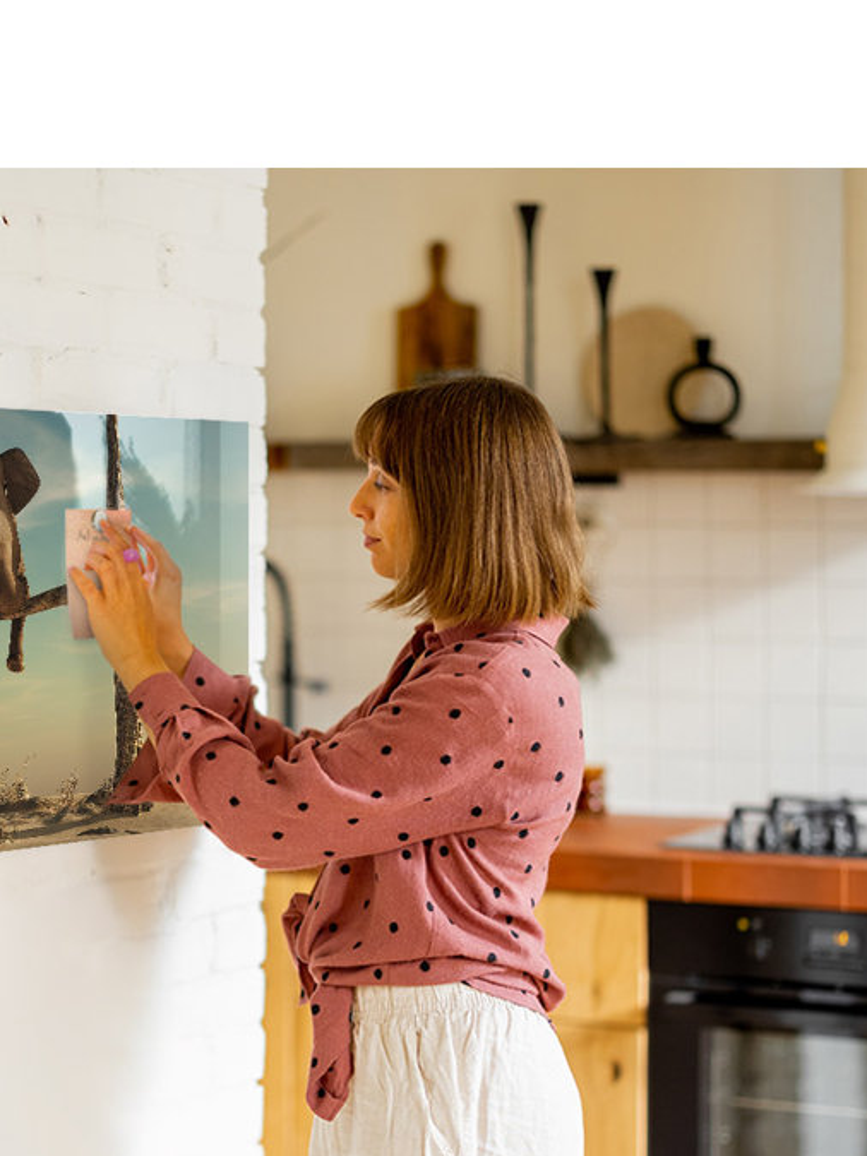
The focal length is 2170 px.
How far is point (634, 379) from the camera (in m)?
3.877
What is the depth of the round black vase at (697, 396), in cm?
382.6
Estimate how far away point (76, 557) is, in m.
2.199
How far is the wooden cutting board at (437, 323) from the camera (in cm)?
401.6
